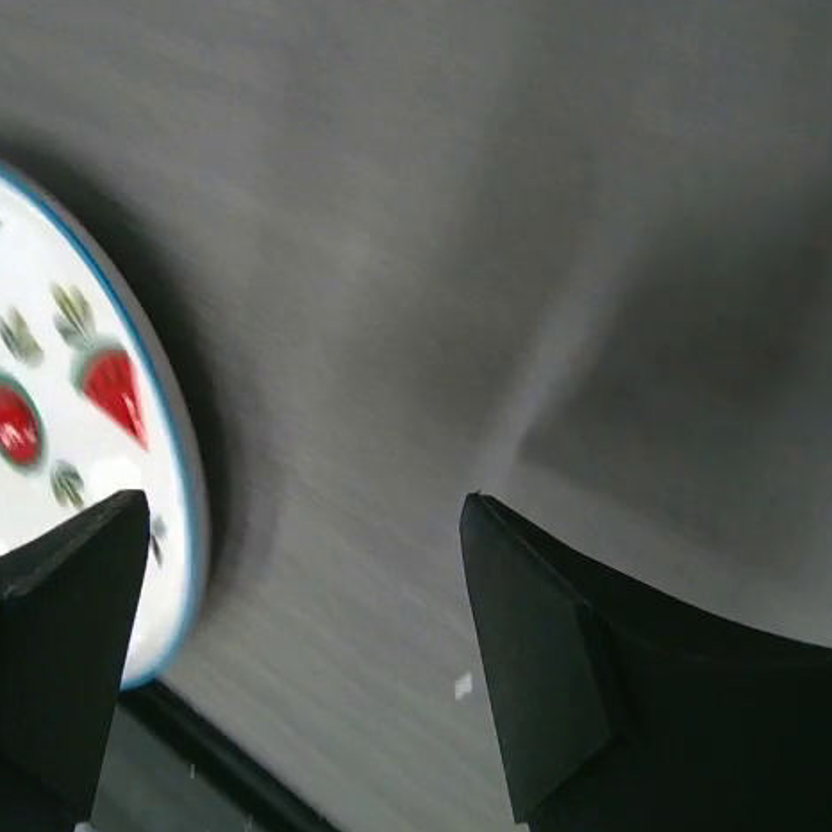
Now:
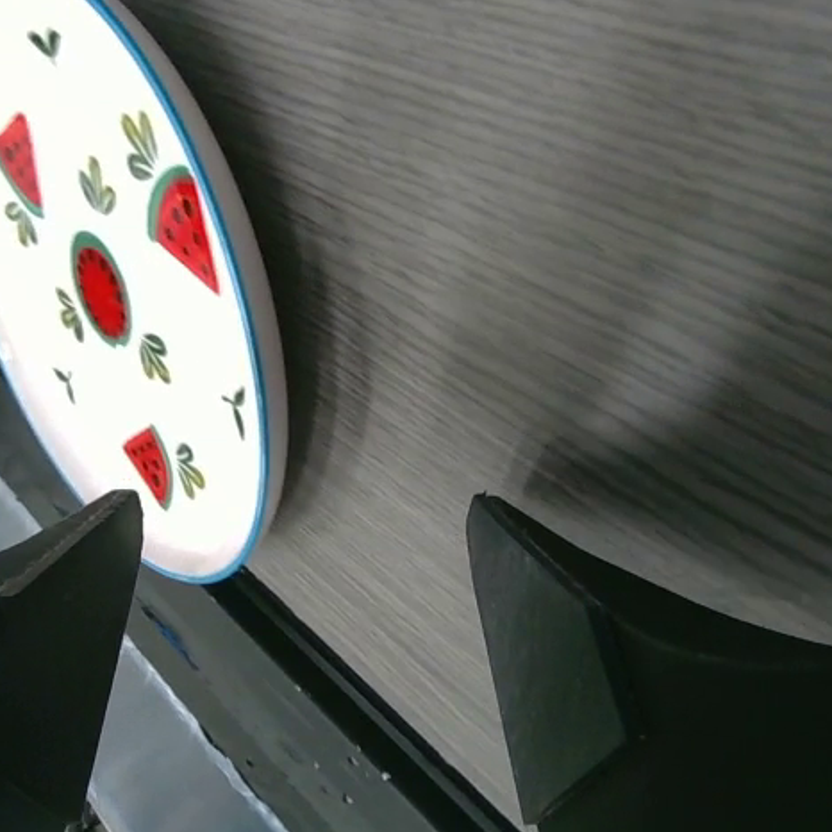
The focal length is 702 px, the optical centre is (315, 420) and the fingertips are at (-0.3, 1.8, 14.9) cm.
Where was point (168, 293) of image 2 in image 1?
[90, 437]
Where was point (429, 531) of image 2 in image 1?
[329, 643]
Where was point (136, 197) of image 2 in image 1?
[61, 350]
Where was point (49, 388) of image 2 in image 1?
out of view
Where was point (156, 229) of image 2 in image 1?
[81, 382]
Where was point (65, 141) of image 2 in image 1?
out of view
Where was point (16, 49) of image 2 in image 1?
out of view
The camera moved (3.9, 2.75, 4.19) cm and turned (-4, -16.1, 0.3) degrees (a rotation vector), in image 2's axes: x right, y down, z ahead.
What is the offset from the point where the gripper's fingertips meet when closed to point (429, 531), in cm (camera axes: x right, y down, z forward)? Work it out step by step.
In image 1: (329, 643)
Lens distortion: small
Without the rotation = (329, 643) rotated by (4, 16.1, -0.3) degrees = (532, 598)
Disparity in x = 532 - 429 = 103 px
Pixels from centre = 532 - 315 = 217 px
Depth = (focal length × move right - pixels from centre × move ahead) / disparity = (702 × 3.9 - 217 × 4.19) / 103 = (2737.8 - 909.23) / 103 = 1828.57 / 103 = 17.8 cm
Right of the camera = (x - centre x) × depth / focal length = (429 - 315) × 17.8 / 702 = 2.9 cm
Down from the camera = (y - centre y) × depth / focal length = (531 - 420) × 17.8 / 702 = 2.8 cm
Offset = (right, down, depth) - fingertips = (2.9, 2.8, 17.8) - (-0.3, 1.8, 14.9) = (3.2, 1.0, 2.9) cm
Between the fingers? no
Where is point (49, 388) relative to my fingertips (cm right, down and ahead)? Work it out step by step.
In image 1: out of view, so can't triangulate
Depth by eye ≈ 31.1 cm
Right of the camera = (x - centre x) × depth / focal length = (49 - 315) × 31.1 / 702 = -11.8 cm
Down from the camera = (y - centre y) × depth / focal length = (388 - 420) × 31.1 / 702 = -1.4 cm
Offset = (right, down, depth) - fingertips = (-11.8, -1.4, 31.1) - (-0.3, 1.8, 14.9) = (-11.5, -3.2, 16.2) cm
Between the fingers? no
